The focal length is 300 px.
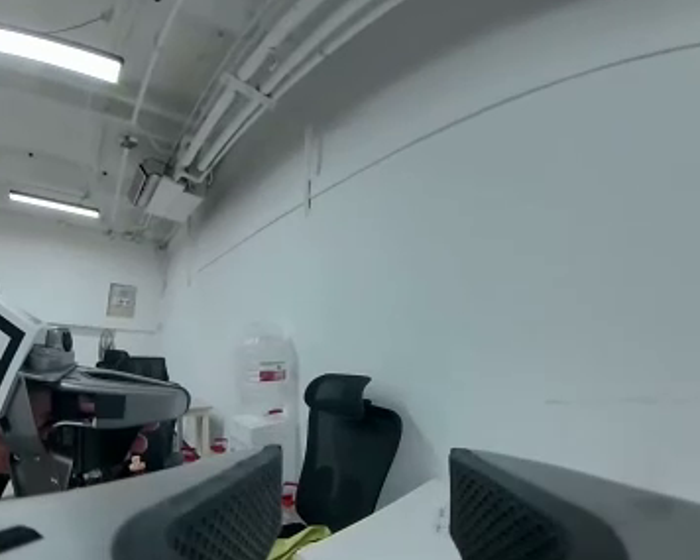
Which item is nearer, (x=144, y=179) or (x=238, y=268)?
(x=238, y=268)

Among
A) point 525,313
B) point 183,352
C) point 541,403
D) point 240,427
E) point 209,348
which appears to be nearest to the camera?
point 541,403

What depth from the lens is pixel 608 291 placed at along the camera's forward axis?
2.192 ft

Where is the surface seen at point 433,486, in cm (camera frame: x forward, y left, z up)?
(84.1, -28.2, -69.5)

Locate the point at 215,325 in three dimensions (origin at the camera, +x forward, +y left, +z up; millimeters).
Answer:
(2900, 1394, -448)

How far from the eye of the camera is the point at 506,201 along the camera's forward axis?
0.955m

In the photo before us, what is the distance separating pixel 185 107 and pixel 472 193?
11.417ft

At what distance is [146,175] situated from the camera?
120.85 inches

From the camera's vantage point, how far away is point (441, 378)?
3.287 feet

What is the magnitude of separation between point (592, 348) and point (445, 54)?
149.4cm

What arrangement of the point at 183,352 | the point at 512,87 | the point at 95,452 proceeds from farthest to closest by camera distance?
the point at 183,352
the point at 512,87
the point at 95,452

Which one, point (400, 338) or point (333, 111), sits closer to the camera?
point (400, 338)

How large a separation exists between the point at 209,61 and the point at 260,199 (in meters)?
1.578

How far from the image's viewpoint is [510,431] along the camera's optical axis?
77.8 cm

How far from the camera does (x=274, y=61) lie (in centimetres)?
172.6

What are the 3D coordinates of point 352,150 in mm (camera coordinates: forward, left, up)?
(1688, -14, 761)

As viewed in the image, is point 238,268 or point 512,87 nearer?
point 512,87

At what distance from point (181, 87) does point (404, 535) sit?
398.6 centimetres

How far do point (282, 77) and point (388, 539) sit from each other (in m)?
2.245

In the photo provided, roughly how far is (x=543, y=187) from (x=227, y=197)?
3.280 m

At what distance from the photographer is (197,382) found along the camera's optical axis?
314.4cm

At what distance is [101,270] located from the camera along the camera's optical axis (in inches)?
201.58

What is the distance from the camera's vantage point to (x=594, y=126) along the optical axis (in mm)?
754
